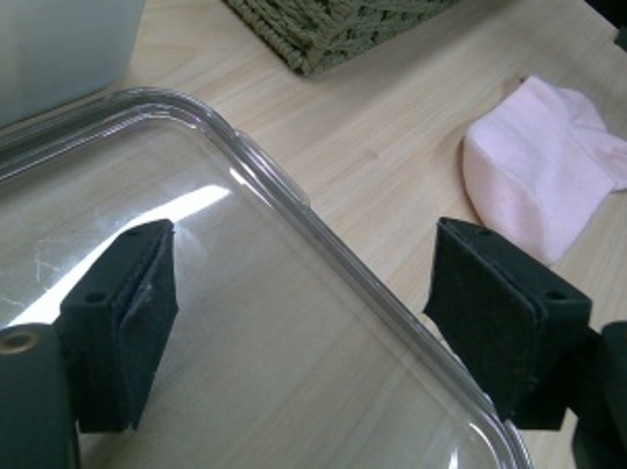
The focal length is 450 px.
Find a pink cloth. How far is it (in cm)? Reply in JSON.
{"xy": [545, 164], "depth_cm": 25.5}
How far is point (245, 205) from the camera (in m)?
0.17
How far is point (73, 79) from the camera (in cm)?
15.0
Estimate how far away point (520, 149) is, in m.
0.25
